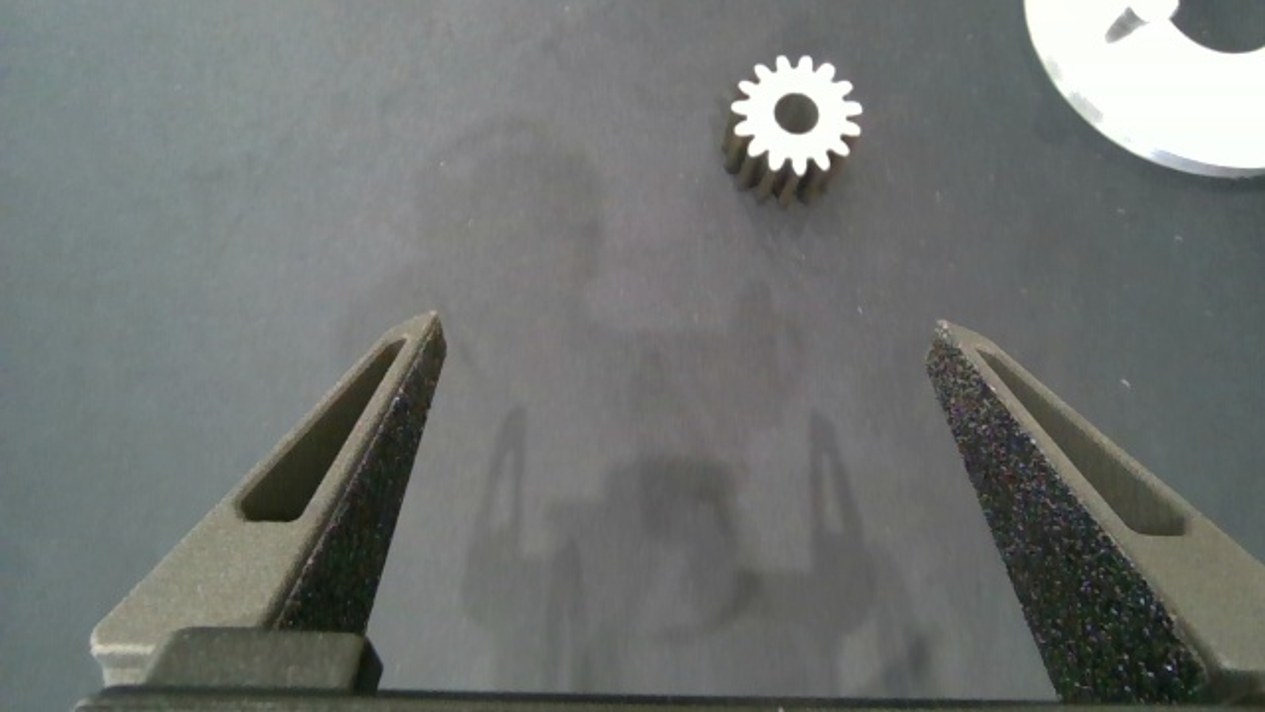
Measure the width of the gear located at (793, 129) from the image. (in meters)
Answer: It measures about 0.039 m.
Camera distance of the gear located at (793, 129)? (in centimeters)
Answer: The camera is 22.1 cm from the gear located at (793, 129).
